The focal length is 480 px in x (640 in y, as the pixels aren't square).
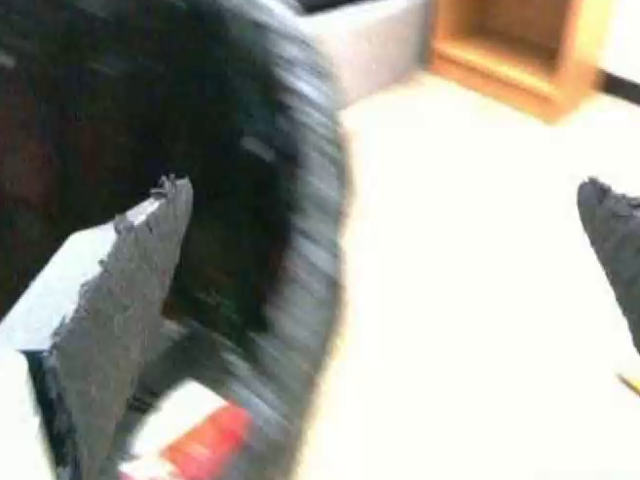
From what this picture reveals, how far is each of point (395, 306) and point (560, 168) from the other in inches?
21.30

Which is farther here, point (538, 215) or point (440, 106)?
point (440, 106)

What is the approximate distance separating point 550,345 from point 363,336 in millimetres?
266

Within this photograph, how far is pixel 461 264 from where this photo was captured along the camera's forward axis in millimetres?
778

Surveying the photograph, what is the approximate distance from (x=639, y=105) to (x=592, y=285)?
29.45 inches

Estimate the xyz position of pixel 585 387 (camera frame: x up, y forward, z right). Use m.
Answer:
(-0.145, 0.613, 0.350)

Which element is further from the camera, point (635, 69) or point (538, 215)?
point (635, 69)

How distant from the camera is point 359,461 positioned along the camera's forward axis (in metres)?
0.543

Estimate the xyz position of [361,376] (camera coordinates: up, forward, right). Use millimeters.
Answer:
(-132, 623, 55)

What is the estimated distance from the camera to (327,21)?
3.705ft

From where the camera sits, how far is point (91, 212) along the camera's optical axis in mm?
332

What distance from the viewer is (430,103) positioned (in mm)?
1208

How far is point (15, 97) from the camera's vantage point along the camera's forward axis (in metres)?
0.295

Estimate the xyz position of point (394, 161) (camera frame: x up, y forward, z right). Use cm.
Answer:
(12.6, 99.9, 15.9)

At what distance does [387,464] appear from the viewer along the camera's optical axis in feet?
1.776

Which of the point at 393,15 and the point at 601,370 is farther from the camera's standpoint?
the point at 393,15

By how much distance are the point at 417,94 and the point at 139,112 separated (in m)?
1.044

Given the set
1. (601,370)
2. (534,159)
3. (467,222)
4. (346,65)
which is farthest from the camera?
(346,65)

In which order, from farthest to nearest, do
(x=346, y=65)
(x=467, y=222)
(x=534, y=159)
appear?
(x=346, y=65) → (x=534, y=159) → (x=467, y=222)

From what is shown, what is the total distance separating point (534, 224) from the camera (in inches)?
33.85

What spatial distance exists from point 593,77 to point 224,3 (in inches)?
54.76

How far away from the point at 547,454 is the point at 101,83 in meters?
0.541

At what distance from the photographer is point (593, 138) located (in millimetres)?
1101
